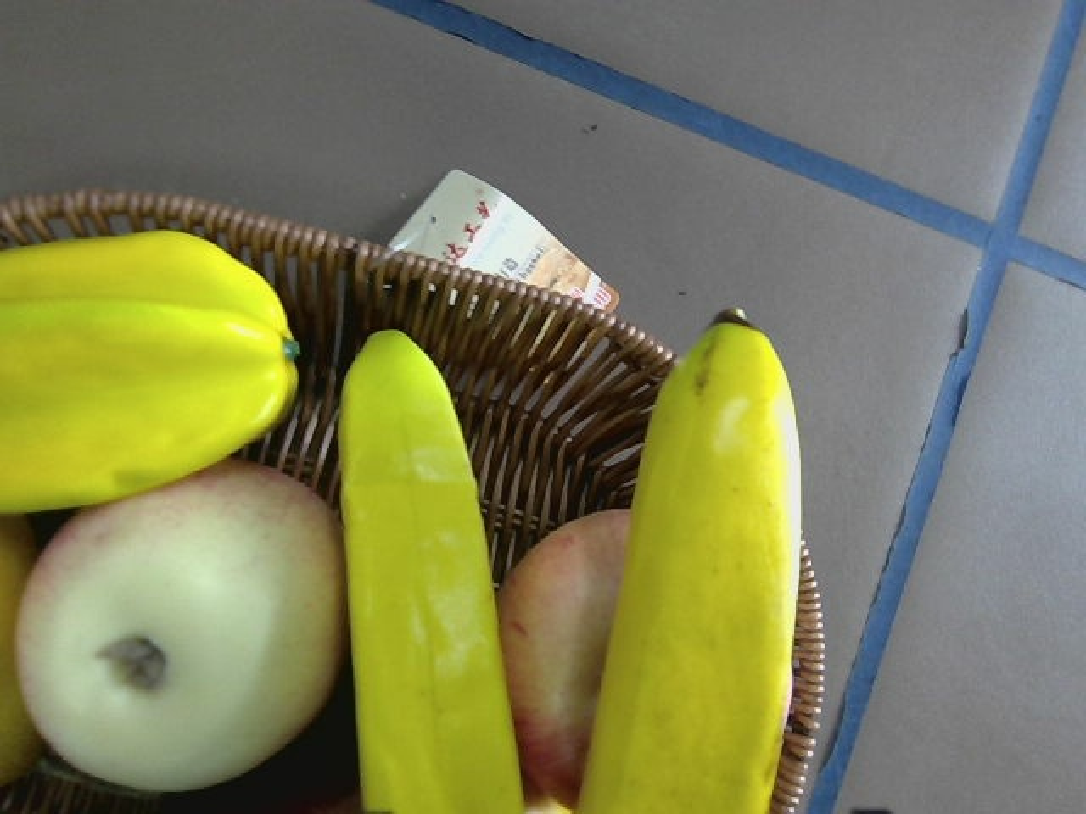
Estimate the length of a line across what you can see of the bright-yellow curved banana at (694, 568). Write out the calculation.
Actual size ≈ 3.5 cm
Edge pixels: (628, 556), (796, 587)
Size in pixels = sqrt((796 - 628)^2 + (587 - 556)^2) = 171 px
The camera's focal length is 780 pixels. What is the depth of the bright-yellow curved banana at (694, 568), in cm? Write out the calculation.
Depth = focal length * actual size / size in pixels = 780 * 3.5 / 171 = 16.0 cm
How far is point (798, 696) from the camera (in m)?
0.23
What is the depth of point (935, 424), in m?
0.29
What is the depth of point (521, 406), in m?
0.25
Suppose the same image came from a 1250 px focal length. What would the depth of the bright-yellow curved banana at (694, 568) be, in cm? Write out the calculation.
Depth = focal length * actual size / size in pixels = 1250 * 3.5 / 171 = 25.6 cm
